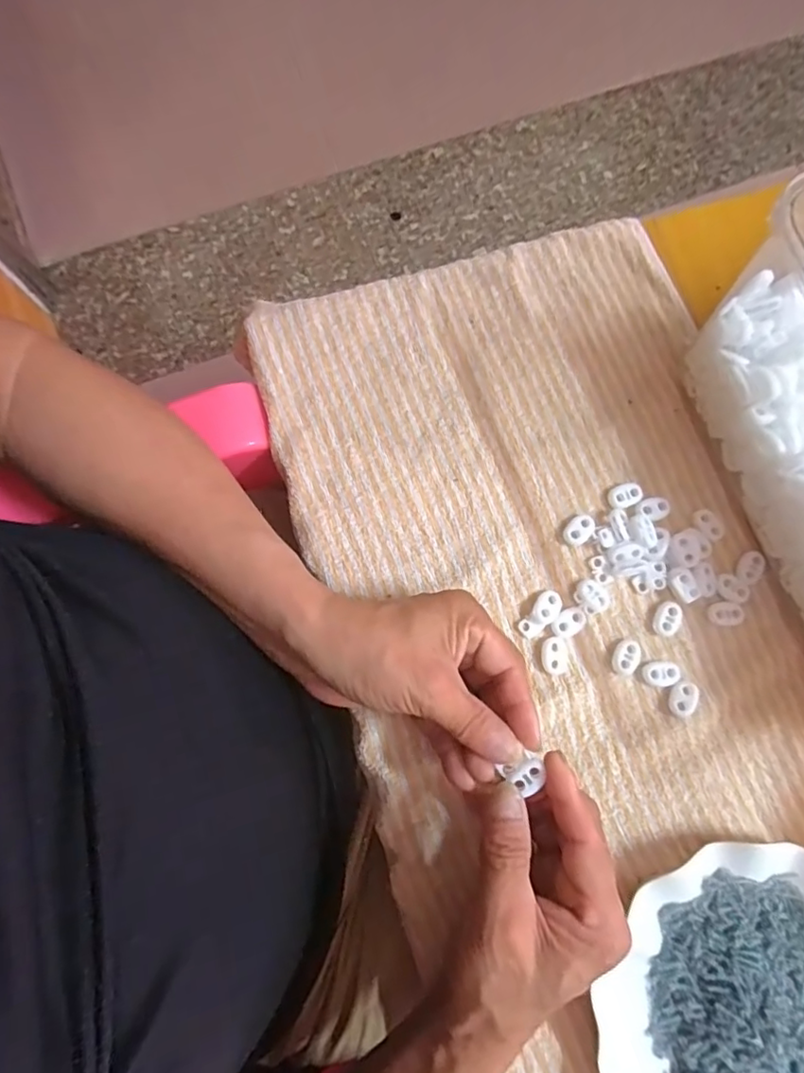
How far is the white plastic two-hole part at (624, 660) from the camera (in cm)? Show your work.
Edges: (626, 638), (626, 676)
Physical span ≈ 2.4 cm
Span in the image = 676 − 638 = 38 px
Focal length ≈ 570 px
Depth = focal length × physical span / span in the image = 570 × 2.4 / 38 = 36.0 cm
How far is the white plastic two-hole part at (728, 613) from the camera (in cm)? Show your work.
Edges: (706, 613), (744, 613)
Physical span ≈ 2.4 cm
Span in the image = 744 − 706 = 38 px
Depth = focal length × physical span / span in the image = 570 × 2.4 / 38 = 36.0 cm
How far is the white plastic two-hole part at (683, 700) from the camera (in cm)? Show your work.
Edges: (683, 681), (683, 719)
Physical span ≈ 2.3 cm
Span in the image = 719 − 681 = 38 px
Depth = focal length × physical span / span in the image = 570 × 2.3 / 38 = 34.5 cm
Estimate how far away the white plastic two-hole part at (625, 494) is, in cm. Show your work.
Edges: (608, 504), (641, 488)
Physical span ≈ 2.4 cm
Span in the image = √((641 − 608)² + (504 − 488)²) = 37 px
Depth = focal length × physical span / span in the image = 570 × 2.4 / 37 = 37.0 cm
